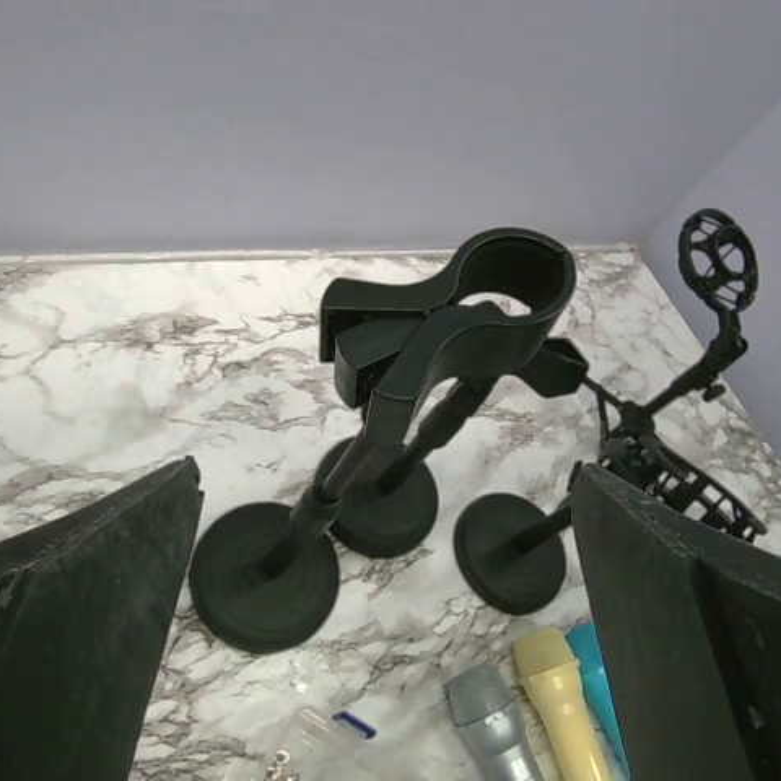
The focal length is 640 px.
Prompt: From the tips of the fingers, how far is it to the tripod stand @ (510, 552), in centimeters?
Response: Approximately 42.9 centimetres

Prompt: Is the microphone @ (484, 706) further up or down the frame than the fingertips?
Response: Down

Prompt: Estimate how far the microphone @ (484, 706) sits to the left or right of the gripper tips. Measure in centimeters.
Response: Right by 5.7 centimetres

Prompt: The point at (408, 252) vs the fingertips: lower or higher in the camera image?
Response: Higher

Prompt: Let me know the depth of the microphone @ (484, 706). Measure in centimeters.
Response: Approximately 44.3 centimetres

